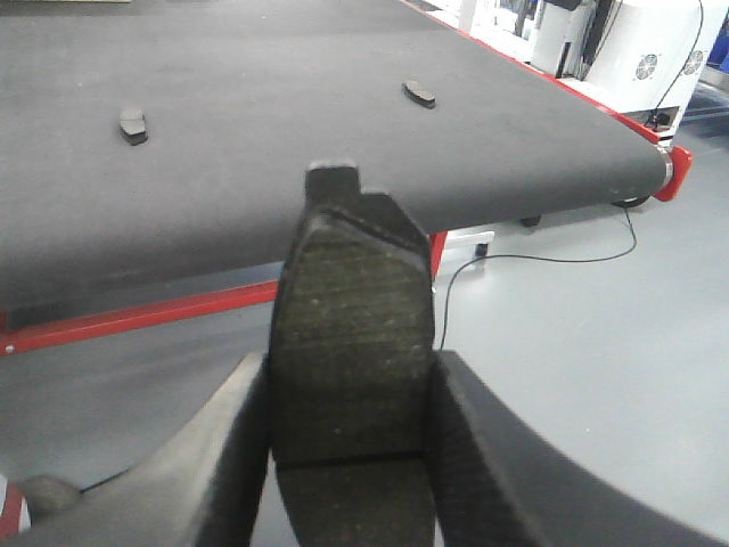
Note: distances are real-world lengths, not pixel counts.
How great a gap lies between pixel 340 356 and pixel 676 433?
178.8 cm

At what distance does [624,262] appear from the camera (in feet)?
7.345

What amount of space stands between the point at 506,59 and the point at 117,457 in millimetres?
1266

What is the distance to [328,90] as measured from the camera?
101.6 centimetres

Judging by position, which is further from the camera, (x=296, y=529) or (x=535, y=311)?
(x=535, y=311)

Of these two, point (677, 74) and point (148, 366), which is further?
point (677, 74)

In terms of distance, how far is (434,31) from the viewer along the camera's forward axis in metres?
1.415

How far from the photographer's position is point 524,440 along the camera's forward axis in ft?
0.277

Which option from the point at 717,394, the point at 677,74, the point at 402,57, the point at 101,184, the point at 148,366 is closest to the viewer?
the point at 101,184

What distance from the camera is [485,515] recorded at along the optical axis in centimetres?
7.4

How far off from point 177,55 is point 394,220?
43.68 inches

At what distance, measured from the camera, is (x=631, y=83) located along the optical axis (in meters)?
1.918

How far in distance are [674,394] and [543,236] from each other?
831mm

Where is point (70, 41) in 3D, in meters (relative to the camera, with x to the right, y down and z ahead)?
(-0.549, -0.407, 1.112)

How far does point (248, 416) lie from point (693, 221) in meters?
2.937

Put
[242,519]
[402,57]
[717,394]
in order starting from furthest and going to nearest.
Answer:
[717,394] → [402,57] → [242,519]

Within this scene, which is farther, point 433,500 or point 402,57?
point 402,57

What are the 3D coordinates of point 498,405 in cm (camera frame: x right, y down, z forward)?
(2.6, 2.8, 9.9)

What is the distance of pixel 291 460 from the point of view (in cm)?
11.3

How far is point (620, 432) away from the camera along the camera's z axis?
1551 millimetres

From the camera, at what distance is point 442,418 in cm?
10.1

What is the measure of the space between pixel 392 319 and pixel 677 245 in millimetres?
2660

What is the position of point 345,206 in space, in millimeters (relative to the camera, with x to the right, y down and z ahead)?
(-1, -8, 109)
